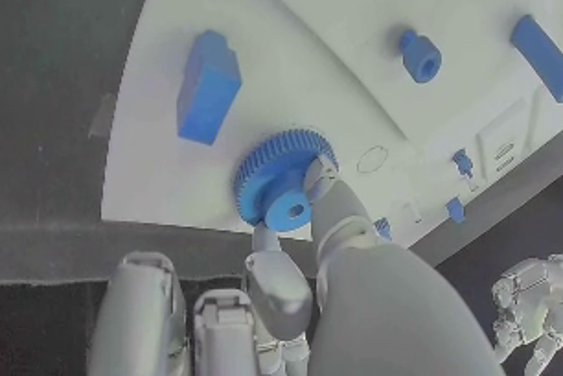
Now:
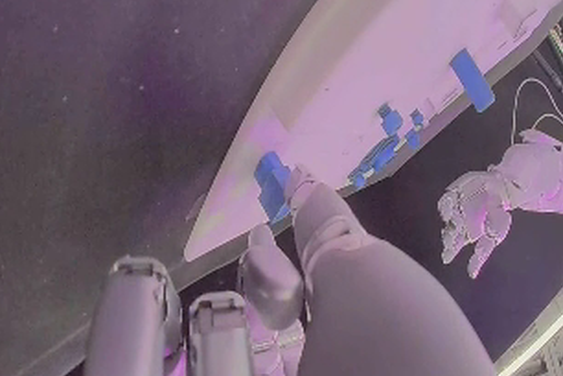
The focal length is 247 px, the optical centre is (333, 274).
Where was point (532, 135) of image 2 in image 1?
out of view
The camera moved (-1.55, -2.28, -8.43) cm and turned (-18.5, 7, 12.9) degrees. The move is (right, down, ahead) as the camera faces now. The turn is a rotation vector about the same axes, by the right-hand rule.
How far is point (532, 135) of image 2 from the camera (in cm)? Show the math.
Same point in image 1: out of view, so can't triangulate
Estimated depth ≈ 30.2 cm
